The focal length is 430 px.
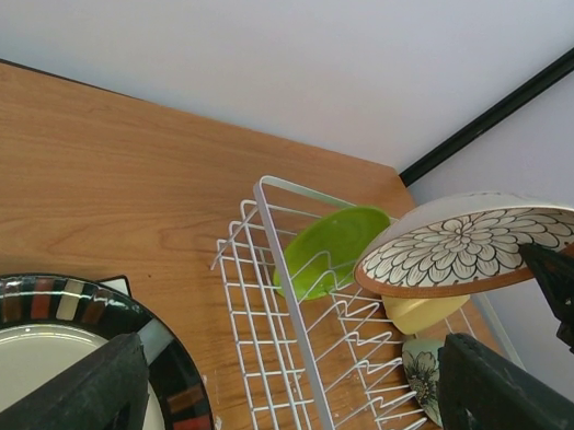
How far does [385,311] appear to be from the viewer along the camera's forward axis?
0.637m

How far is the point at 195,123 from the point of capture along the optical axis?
22.75 inches

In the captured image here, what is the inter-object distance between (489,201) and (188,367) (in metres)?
0.257

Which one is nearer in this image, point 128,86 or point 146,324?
point 146,324

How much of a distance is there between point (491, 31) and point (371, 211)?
43.8cm

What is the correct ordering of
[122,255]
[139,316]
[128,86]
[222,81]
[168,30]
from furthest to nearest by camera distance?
[222,81] > [128,86] > [168,30] > [122,255] > [139,316]

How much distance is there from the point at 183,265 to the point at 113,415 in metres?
0.360

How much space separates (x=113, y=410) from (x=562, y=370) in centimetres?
97.1

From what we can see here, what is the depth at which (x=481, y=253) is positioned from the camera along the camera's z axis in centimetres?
43.4

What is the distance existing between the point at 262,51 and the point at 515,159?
0.640 meters

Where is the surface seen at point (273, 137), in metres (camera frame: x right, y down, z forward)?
(-0.022, -0.128, 0.703)

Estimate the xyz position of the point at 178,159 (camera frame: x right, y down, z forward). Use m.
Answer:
(-0.131, -0.067, 0.513)

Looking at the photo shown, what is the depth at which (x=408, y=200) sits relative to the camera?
959 mm

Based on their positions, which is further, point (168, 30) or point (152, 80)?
point (152, 80)

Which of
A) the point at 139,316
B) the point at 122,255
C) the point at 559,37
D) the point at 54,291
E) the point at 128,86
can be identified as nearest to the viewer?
the point at 54,291

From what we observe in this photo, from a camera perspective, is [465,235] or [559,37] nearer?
[465,235]

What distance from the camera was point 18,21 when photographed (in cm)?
40.8

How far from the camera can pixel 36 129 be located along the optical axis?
40.0 centimetres

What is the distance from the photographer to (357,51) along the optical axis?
0.616 metres

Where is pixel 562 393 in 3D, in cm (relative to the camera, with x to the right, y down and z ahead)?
(52.7, 34.1, 82.3)

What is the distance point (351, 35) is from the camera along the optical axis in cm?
58.2

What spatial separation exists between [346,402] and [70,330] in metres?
0.308

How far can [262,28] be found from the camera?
20.37 inches
